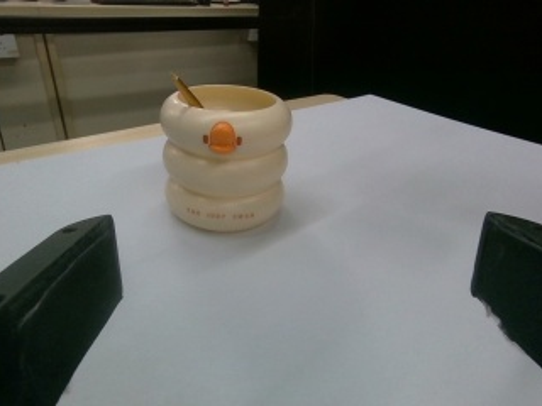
> If you measured straight from the spot at pixel 453,215 to the cup at 226,156 with a ruler, what would you get?
[A] 5.6 centimetres [B] 11.3 centimetres [C] 46.2 centimetres [D] 22.8 centimetres
D
> What's the range from the camera to the spot at pixel 425,78?
[A] 174.9 centimetres [B] 77.4 centimetres [C] 263.0 centimetres [D] 116.3 centimetres
D
> How far is the cup at 226,156 from where the picture was taken?
[A] 14.7 centimetres [B] 25.6 centimetres [C] 44.5 centimetres [D] 8.5 centimetres
B
> Which lies at the greater depth: the spot at pixel 453,215 or the spot at pixel 307,39?
[A] the spot at pixel 307,39 [B] the spot at pixel 453,215
A
> How far is it from the spot at pixel 61,51 over to the spot at pixel 141,364?
[A] 139.9 centimetres [B] 72.2 centimetres
A
> What depth would a depth sensor at the camera report for the spot at pixel 141,364?
[A] 19.2 centimetres [B] 9.0 centimetres
A
> If you measured from the camera, would the spot at pixel 160,183 or the spot at pixel 61,51 be closer?
[A] the spot at pixel 61,51 [B] the spot at pixel 160,183
B
> Measure the straight-line distance from the spot at pixel 160,183 to the spot at pixel 409,185.
[A] 25.9 centimetres [B] 50.5 centimetres
A
